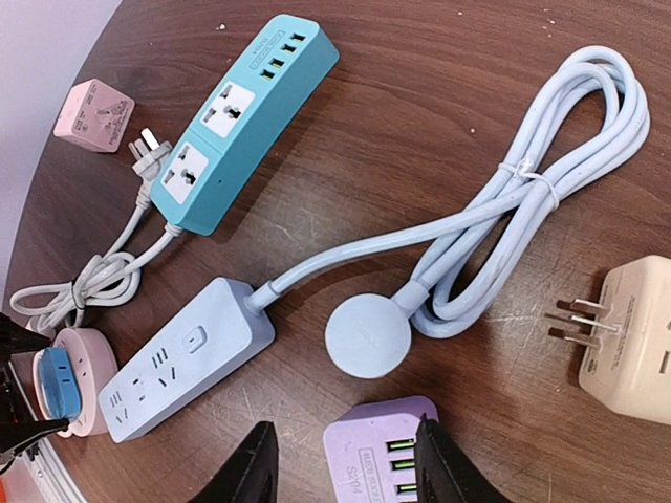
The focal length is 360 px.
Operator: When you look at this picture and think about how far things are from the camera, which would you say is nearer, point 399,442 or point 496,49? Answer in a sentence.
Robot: Point 399,442 is closer to the camera.
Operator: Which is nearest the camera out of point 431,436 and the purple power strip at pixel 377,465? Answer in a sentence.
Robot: Point 431,436 is closer.
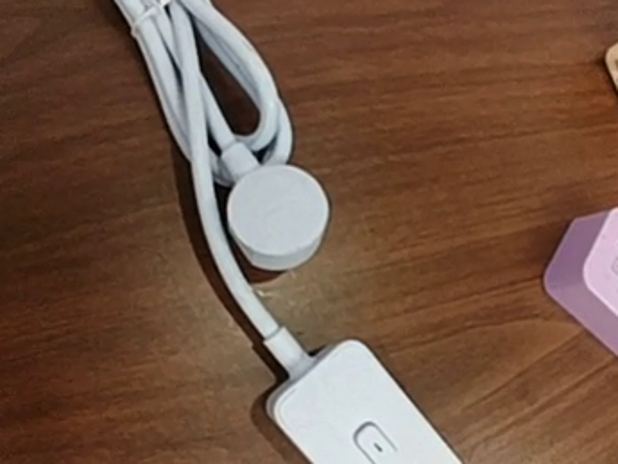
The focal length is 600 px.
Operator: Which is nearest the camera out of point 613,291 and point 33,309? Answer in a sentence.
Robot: Point 33,309 is closer.
